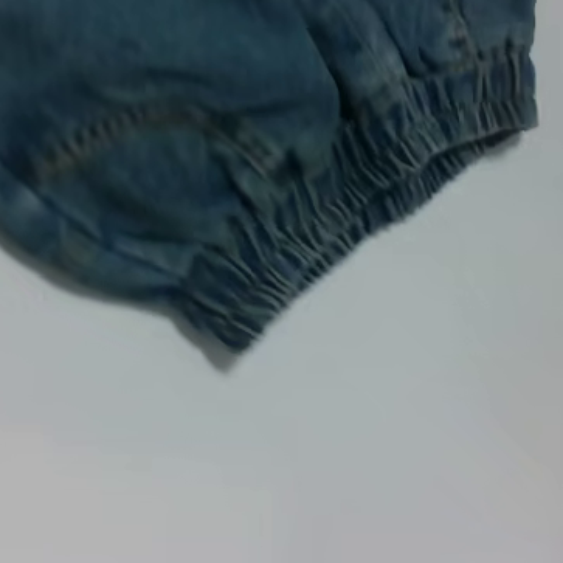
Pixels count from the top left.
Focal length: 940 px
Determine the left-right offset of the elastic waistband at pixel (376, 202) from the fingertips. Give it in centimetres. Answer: Right: 6.6 cm.
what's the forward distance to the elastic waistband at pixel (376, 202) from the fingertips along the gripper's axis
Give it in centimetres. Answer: 31.6 cm.
